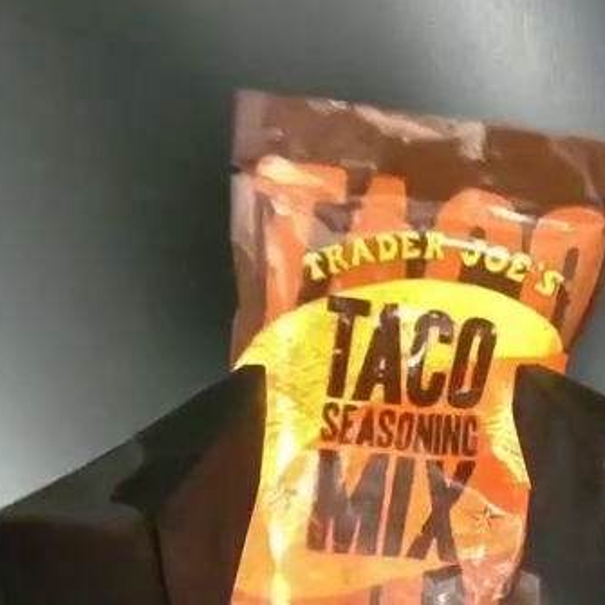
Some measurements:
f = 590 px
the orange-red foil packet ahead of fingertips along the gripper's axis	0.6 centimeters
fingers-to-orange-red foil packet vertical offset, tool frame	up: 3.0 centimeters
the orange-red foil packet offset from gripper (L/R)	right: 0.5 centimeters
